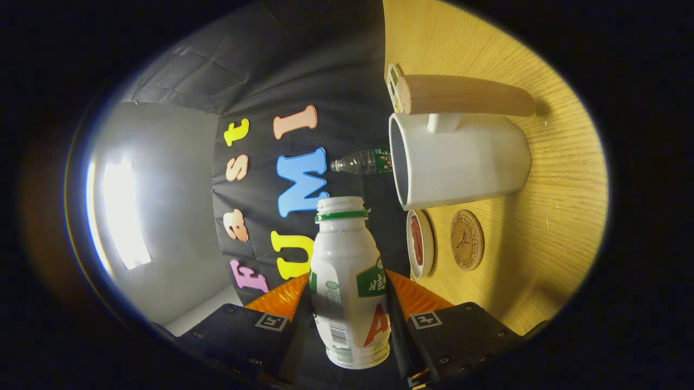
(1) Looking at this photo, what's the depth of the point at (x=424, y=129) (inches)? Just the number.
Solution: 3.4
(2) From the camera, how far is the point at (x=451, y=201) (inches)? Just the number.
Solution: 4.2
(3) Which sits in front relative to the camera, the point at (x=471, y=203) or the point at (x=302, y=141)?
Solution: point at (x=471, y=203)
(4) Quick one: depth of the point at (x=335, y=108) (inches)? Just the number.
Solution: 29.3
(5) Camera distance of the point at (x=255, y=209) (inches)? Just the number.
Solution: 35.3
(6) Depth to the point at (x=332, y=319), please. [inches] Just the number.
Solution: 3.6
(7) Checking: how far is the point at (x=332, y=319) from the point at (x=471, y=203) (inches)? Just the number.
Solution: 8.4
(8) how far is the point at (x=451, y=201) from the point at (x=302, y=141) in real life
[inches] Just the number.
Solution: 32.6
